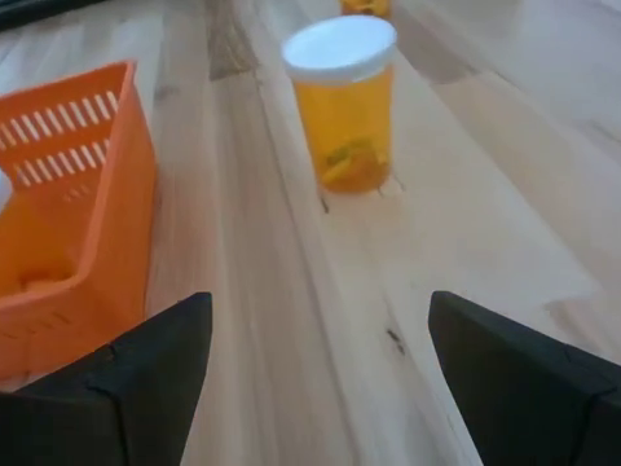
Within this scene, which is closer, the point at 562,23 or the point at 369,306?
the point at 369,306

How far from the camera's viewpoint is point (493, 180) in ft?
0.664

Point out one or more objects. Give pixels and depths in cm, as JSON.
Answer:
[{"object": "basket", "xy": [61, 194], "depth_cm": 24.0}]

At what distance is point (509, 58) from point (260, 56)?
0.174 m

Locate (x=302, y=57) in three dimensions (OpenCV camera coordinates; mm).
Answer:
(-4, -70, 168)

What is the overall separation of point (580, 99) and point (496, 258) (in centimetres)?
12.1

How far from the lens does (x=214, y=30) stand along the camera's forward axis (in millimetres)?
375

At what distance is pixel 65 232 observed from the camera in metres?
0.217

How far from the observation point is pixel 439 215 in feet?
0.628

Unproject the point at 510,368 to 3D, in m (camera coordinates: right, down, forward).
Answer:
(0.035, 0.024, 0.076)

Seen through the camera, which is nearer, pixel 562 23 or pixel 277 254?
pixel 277 254

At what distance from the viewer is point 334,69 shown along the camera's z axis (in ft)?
0.519

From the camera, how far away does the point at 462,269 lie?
0.172 m

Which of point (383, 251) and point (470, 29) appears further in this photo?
point (470, 29)

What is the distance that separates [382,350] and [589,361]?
3.44 inches

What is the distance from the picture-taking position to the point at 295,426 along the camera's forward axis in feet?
0.459

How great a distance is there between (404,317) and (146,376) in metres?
0.113

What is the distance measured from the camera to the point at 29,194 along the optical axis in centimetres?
24.2
